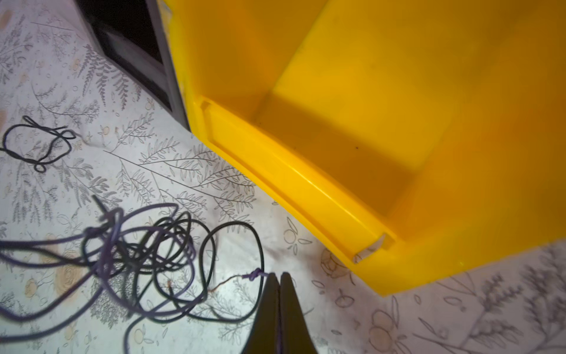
<question>What planar nudge makes the fingers point straight at the yellow plastic bin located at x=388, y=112 (centimeters)? Use signs: + is right and down.</question>
<answer>[6.0, -6.7]</answer>
<question>Along the gripper's pointing direction, would the yellow plastic bin lie beyond a 2.6 cm advance?</question>
<answer>yes</answer>
